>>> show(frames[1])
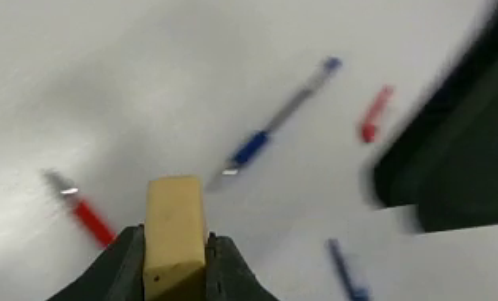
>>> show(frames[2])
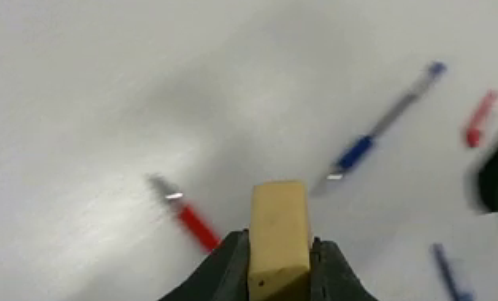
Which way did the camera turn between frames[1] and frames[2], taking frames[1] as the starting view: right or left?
left
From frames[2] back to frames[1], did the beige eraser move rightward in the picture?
no
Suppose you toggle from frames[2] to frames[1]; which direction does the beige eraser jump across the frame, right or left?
left
